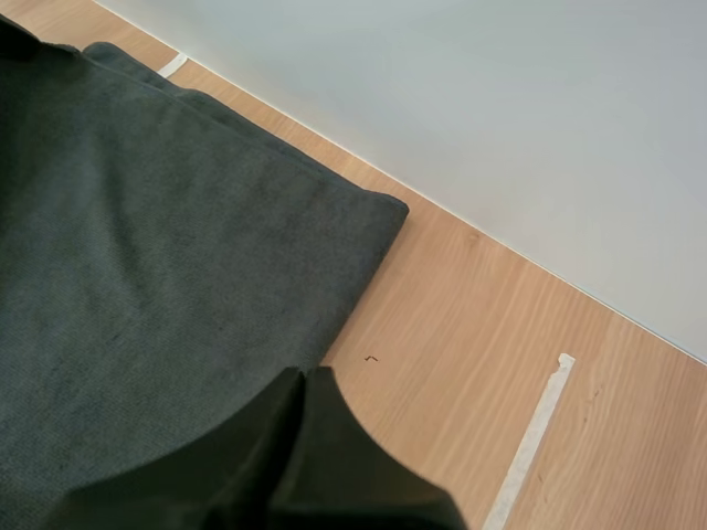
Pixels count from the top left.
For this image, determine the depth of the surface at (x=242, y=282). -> Roughly 331 mm.
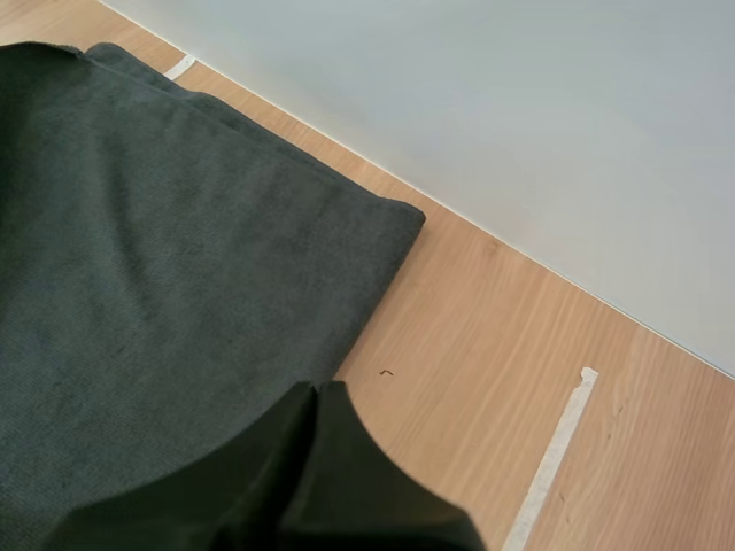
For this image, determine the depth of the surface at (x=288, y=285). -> Roughly 336 mm.
